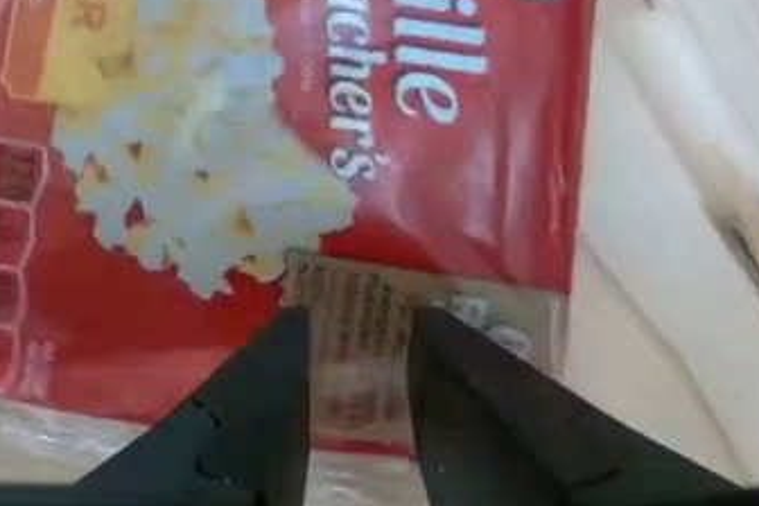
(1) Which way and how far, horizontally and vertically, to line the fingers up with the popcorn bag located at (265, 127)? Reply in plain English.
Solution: In the wrist camera view, aligning the jaws with the popcorn bag located at (265, 127) takes a move of 0.014m to the left and 0.029m up.
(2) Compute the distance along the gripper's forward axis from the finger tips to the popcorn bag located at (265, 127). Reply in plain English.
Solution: Counting only the direction the gripper points, the popcorn bag located at (265, 127) is ahead of the jaw tips by 0.011m.
